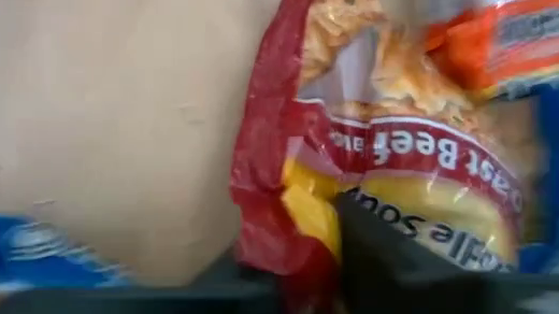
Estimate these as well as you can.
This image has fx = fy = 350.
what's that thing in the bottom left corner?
it's something blue with white markings, maybe a wrapper, but it's too blurry to say for sure.
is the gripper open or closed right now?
it's hard to tell, since the dark shapes along the bottom edge are too blurry to see whether they're shut.
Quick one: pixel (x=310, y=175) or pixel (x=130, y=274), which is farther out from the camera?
Pixel (x=130, y=274) lies farther out.
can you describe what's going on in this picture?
a red and yellow packet of roast beef noodle soup lies on a plain beige surface, with its printing upside down. there's an orange item at the top right and some blue items near the edges. dark, blurry shapes that are probably the gripper run along the bottom.
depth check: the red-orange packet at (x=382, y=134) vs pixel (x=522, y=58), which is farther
pixel (x=522, y=58)
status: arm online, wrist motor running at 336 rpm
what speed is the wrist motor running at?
336 rpm
